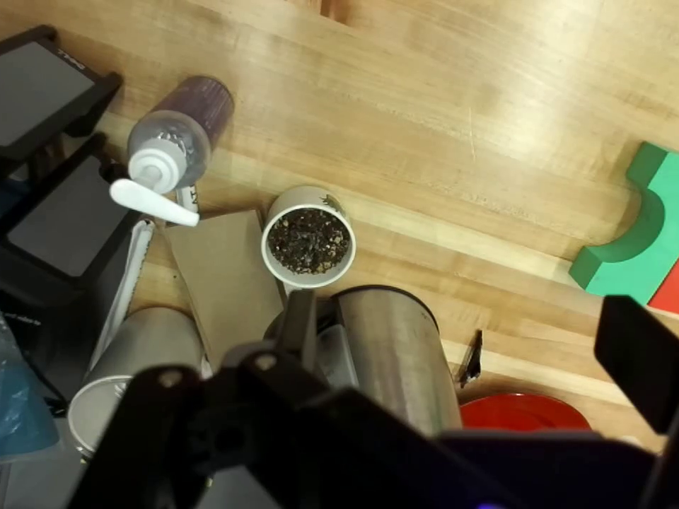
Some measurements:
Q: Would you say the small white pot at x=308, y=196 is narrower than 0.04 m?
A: No.
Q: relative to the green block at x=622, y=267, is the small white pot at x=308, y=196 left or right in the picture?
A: Left.
